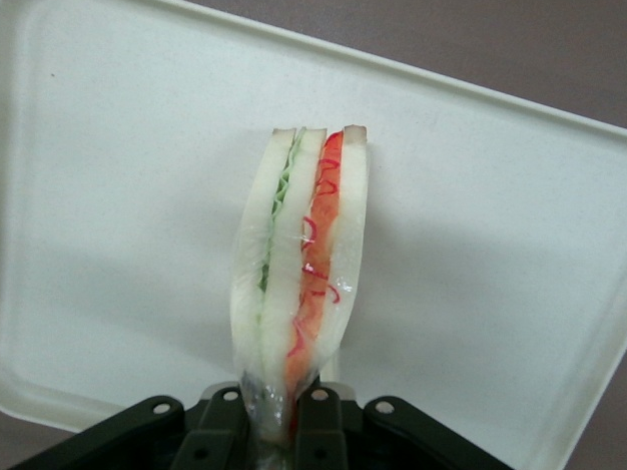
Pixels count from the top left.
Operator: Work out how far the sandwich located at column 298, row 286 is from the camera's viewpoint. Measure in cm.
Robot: 14.3 cm
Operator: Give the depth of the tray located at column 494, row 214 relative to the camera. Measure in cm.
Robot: 21.9 cm
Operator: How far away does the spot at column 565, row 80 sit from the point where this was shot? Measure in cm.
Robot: 20.3 cm
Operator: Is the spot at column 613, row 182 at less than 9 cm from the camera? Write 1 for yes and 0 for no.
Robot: 0
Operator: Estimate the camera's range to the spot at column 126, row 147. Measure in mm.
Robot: 220 mm
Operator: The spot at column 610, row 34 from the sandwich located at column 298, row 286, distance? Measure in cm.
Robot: 20.4 cm
